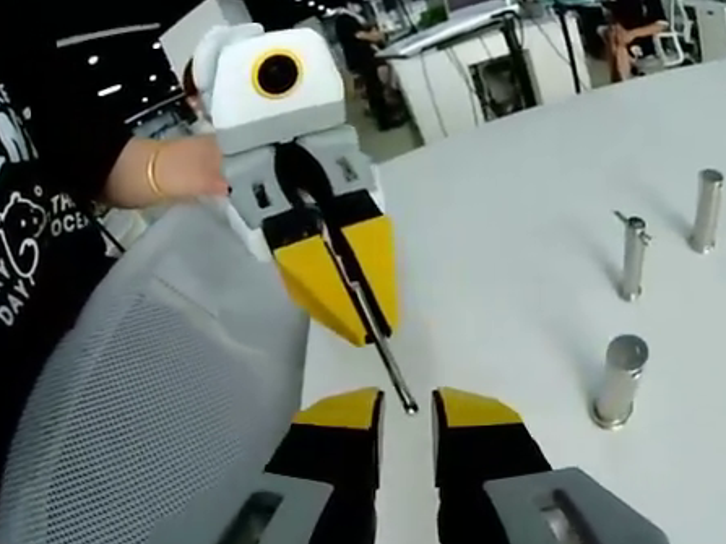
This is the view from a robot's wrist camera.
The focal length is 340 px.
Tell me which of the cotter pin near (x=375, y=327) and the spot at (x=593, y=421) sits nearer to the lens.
Should be the cotter pin near (x=375, y=327).

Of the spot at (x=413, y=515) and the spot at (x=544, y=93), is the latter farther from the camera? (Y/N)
Y.

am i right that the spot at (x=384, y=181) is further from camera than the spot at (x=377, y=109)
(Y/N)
N.

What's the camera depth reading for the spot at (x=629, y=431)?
The camera is 5.1 inches from the spot at (x=629, y=431).

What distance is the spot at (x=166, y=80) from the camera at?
Close to 128.6 inches.

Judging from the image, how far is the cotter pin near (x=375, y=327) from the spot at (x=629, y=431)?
They're about 6.0 inches apart.

